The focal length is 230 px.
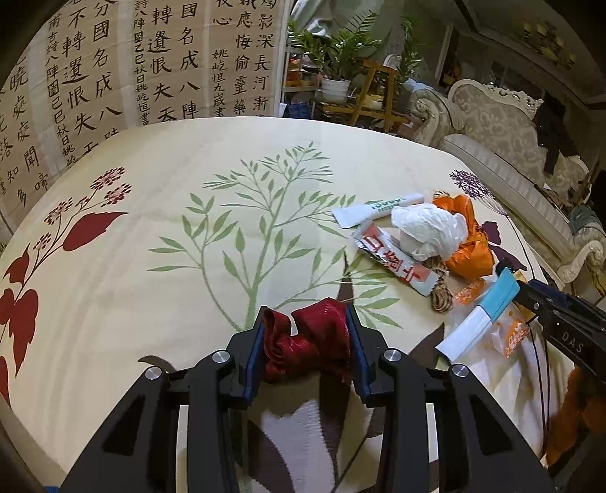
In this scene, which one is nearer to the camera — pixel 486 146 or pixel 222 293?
pixel 222 293

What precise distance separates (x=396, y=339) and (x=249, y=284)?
0.10 m

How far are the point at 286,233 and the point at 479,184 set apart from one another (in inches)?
14.34

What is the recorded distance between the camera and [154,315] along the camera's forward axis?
118 mm

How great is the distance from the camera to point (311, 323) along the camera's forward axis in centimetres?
10.3

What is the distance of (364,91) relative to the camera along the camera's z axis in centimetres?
92.5

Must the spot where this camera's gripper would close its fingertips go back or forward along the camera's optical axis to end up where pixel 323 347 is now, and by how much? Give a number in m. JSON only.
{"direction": "back", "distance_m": 0.029}

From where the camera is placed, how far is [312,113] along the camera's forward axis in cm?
128.3

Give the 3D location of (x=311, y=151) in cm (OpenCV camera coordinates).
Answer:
(0.7, -13.3, 28.0)

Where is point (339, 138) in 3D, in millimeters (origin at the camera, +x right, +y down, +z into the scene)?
(53, -180, 328)

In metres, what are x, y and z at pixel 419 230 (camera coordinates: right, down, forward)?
(0.074, -0.016, 0.139)

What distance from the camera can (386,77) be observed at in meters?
0.90

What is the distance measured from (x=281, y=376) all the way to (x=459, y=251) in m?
0.15

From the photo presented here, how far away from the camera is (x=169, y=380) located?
66 millimetres

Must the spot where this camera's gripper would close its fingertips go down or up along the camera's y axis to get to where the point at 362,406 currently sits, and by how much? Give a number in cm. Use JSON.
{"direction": "down", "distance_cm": 4.6}

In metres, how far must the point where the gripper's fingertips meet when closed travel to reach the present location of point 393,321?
0.06

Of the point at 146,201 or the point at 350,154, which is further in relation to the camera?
the point at 350,154

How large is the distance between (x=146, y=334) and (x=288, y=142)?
0.922ft

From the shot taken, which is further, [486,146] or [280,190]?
[486,146]

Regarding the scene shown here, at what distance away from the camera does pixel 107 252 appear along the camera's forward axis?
0.14 metres

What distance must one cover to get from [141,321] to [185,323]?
3.2 cm

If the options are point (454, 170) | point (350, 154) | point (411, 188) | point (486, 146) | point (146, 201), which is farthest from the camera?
point (486, 146)

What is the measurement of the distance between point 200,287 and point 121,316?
0.06 metres

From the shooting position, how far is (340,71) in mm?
932

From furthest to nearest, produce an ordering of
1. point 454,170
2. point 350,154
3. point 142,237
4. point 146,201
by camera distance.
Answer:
point 454,170
point 350,154
point 146,201
point 142,237

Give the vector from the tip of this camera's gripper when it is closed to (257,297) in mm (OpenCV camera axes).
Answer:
(-29, -8, 8)

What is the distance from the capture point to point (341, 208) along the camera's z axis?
0.20 meters
